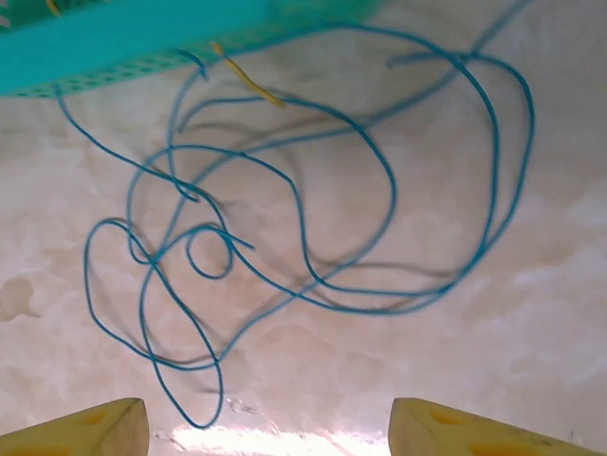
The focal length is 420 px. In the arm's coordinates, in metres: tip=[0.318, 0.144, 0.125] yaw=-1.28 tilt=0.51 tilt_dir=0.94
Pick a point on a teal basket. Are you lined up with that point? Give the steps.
Teal basket: at (85, 53)
Spot straight below the gripper: (343, 321)
Error right in the picture ≈ -0.054 m
Error up in the picture ≈ 0.090 m
Picture right, in the arm's axes = (cos(yaw), sin(yaw)) = (cos(-1.28), sin(-1.28)) = (0.287, -0.958)
Picture up, in the arm's axes = (-sin(yaw), cos(yaw)) = (0.958, 0.287)
Move = error right · picture right + error up · picture up = -0.054 · (0.287, -0.958) + 0.090 · (0.958, 0.287) = (0.071, 0.078) m
Target = tip + move = (0.318, 0.144) + (0.071, 0.078) = (0.389, 0.222) m
Length of the move = √(0.071² + 0.078²) = 0.105 m
Lined up (within 0.02 m)? 0.105 ≥ 0.02, so no
